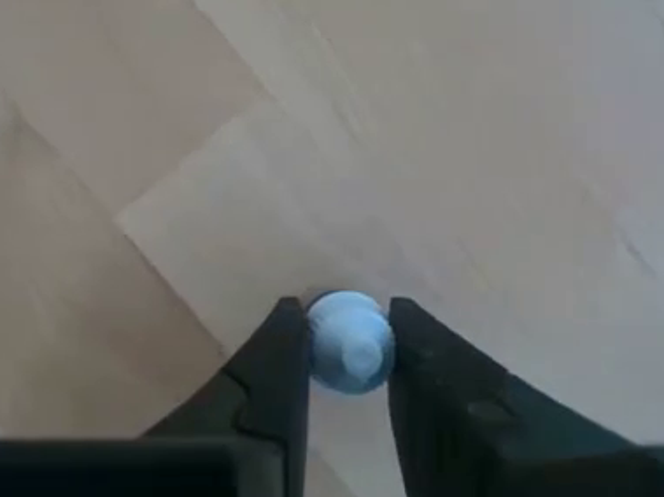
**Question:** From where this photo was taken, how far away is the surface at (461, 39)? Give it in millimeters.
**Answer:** Roughly 146 mm.

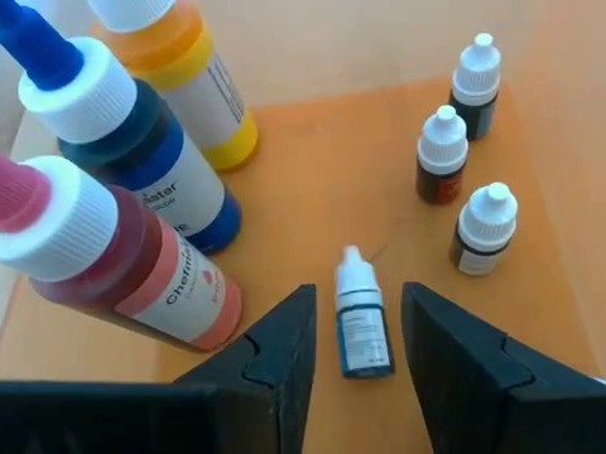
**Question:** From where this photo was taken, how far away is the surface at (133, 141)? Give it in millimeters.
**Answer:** Roughly 121 mm.

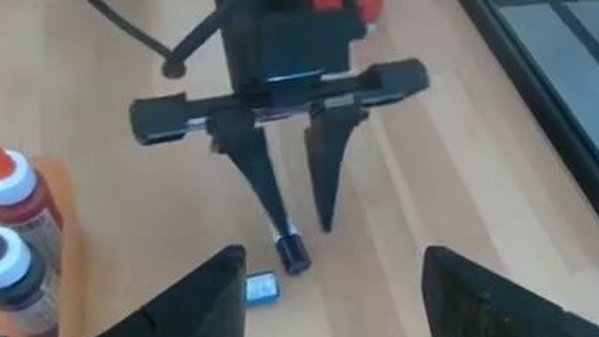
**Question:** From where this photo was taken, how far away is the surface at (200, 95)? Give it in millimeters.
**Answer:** Roughly 443 mm.

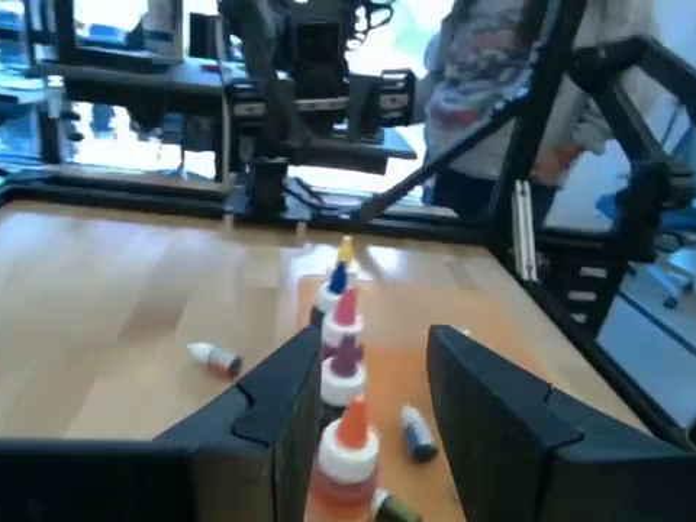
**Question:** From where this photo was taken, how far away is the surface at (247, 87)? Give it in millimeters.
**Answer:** Roughly 445 mm.

